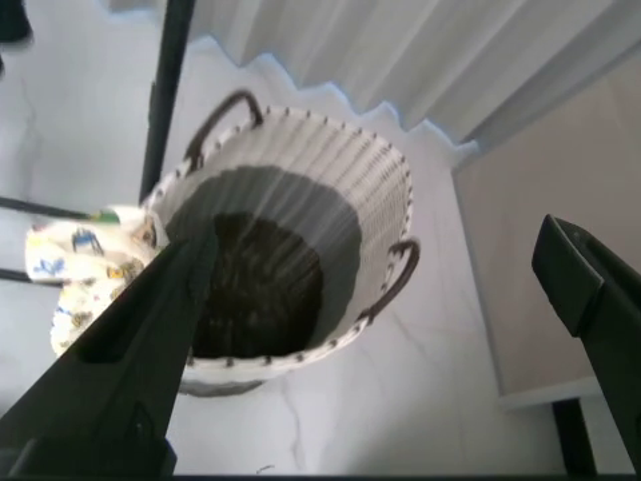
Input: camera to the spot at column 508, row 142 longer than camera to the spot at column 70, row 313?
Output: yes
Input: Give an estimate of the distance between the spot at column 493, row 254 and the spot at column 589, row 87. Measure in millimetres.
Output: 527mm
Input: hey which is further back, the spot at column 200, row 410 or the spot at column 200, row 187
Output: the spot at column 200, row 410
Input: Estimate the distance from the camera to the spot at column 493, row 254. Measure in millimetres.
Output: 1292mm
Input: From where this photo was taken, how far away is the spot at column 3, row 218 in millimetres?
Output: 852mm
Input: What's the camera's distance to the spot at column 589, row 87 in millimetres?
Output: 1136mm
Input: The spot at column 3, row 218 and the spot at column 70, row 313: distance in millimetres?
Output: 537mm
